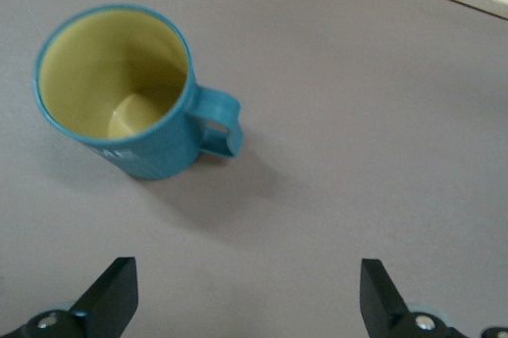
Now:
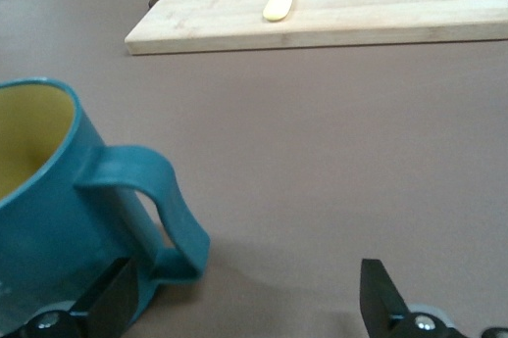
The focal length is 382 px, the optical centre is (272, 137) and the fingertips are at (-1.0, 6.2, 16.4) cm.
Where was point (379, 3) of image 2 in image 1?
out of view
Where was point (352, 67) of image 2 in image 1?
[379, 2]
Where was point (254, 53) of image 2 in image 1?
out of view
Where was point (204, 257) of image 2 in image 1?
[238, 147]
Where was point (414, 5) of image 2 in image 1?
out of view
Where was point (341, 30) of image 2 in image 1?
out of view
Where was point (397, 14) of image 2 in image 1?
out of view
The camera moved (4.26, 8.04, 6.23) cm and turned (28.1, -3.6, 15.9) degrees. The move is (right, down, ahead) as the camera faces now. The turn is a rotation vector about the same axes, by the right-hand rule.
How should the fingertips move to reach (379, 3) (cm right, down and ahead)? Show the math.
Match in image 1: out of view, so can't triangulate
Depth ≈ 32.5 cm
Right of the camera = (x - centre x) · depth / focal length = (379 - 272) · 32.5 / 382 = 9.1 cm
Down from the camera = (y - centre y) · depth / focal length = (3 - 137) · 32.5 / 382 = -11.4 cm
Offset = (right, down, depth) - fingertips = (9.1, -11.4, 32.5) - (-1.0, 6.2, 16.4) = (10.1, -17.6, 16.1) cm
Between the fingers? no
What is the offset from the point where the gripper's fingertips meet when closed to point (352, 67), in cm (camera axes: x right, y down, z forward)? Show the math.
Match in image 1: (379, 2)
Lens distortion: small
Corrected for the turn = (379, 2) rotated by (-28.1, 3.6, -15.9) degrees = (384, 166)
Parallax in y = 166 - 67 = 99 px
Pixels from centre = 166 - 137 = 29 px
Depth = (focal length · move down - pixels from centre · move ahead) / parallax = (382 · 8.04 - 29 · 6.23) / 99 = (3071.28 - 180.67) / 99 = 2890.61 / 99 = 29.2 cm
Right of the camera = (x - centre x) · depth / focal length = (352 - 272) · 29.2 / 382 = 6.1 cm
Down from the camera = (y - centre y) · depth / focal length = (67 - 137) · 29.2 / 382 = -5.4 cm
Offset = (right, down, depth) - fingertips = (6.1, -5.4, 29.2) - (-1.0, 6.2, 16.4) = (7.1, -11.6, 12.8) cm
Between the fingers? no
